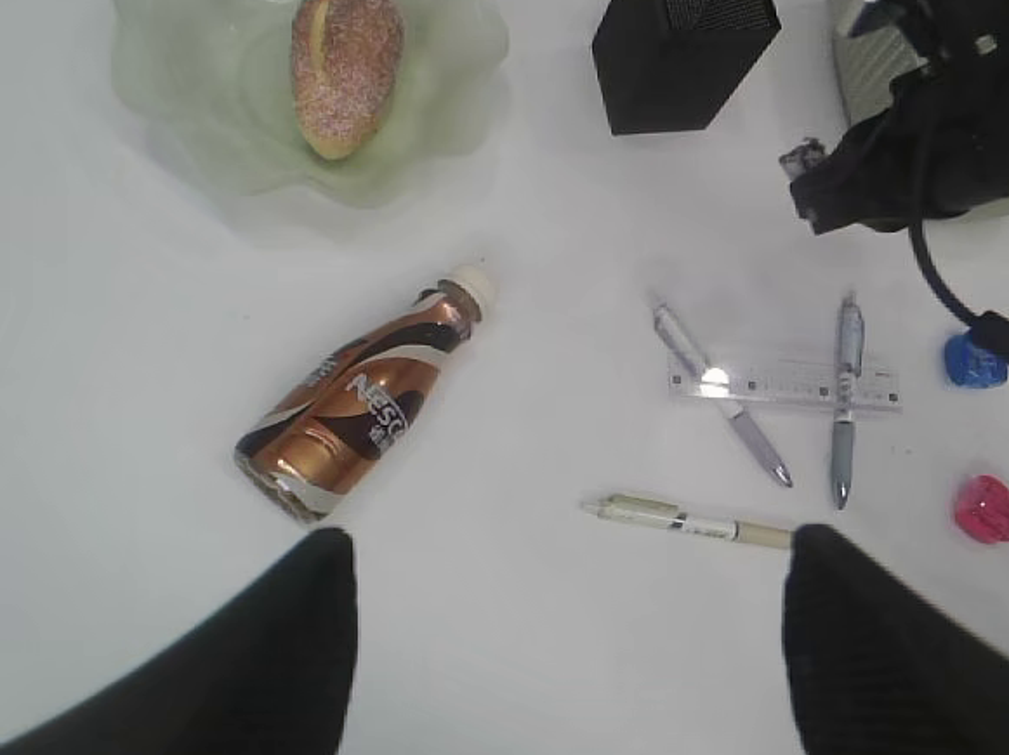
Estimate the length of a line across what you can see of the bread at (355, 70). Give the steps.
Actual size ≈ 5.7 cm
Edges: (292, 70), (396, 70)
Size in the image = 396 - 292 = 104 px
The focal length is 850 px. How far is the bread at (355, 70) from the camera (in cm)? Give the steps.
Depth = focal length × actual size / size in the image = 850 × 5.7 / 104 = 46.6 cm
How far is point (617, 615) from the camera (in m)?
0.487
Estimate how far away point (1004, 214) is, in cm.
58.3
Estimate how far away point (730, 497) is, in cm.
52.4
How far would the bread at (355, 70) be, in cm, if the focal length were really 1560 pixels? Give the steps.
Depth = focal length × actual size / size in the image = 1560 × 5.7 / 104 = 85.5 cm
